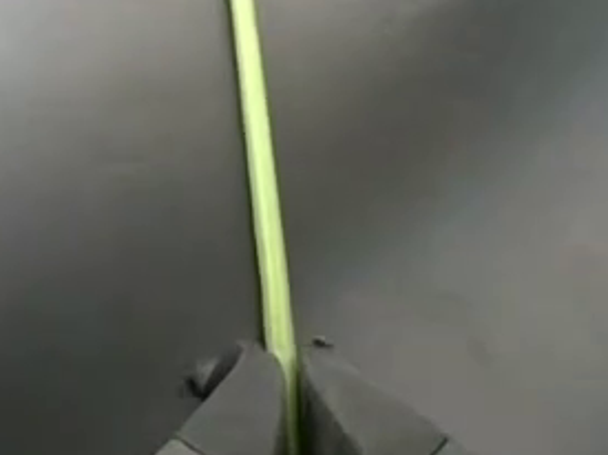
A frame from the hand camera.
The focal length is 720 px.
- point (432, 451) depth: 7.2 centimetres.
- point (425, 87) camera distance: 14.1 centimetres.
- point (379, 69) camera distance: 14.1 centimetres.
